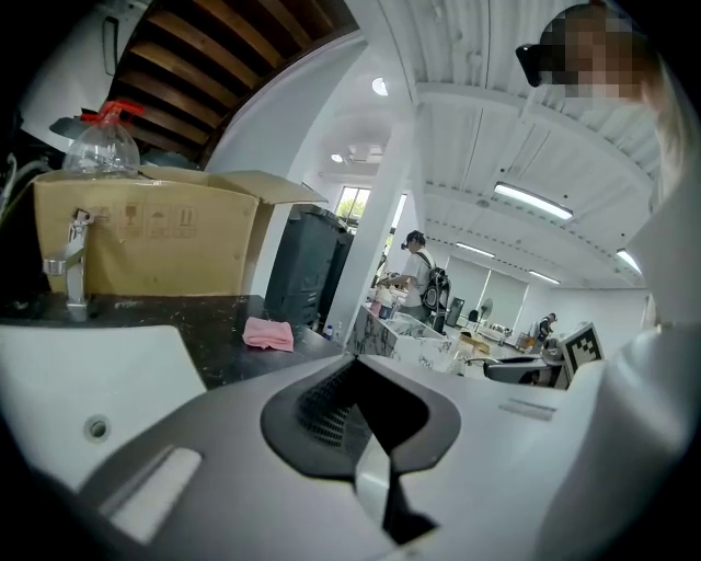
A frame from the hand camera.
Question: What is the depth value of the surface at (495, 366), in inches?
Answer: about 7.8 in

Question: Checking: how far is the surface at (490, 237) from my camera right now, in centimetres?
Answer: about 347.0 cm

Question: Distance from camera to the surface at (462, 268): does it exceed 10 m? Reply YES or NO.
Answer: NO

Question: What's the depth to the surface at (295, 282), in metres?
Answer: about 1.002 m

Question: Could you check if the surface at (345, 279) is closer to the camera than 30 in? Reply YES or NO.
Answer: NO

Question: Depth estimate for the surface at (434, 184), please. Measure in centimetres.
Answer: about 254.5 cm

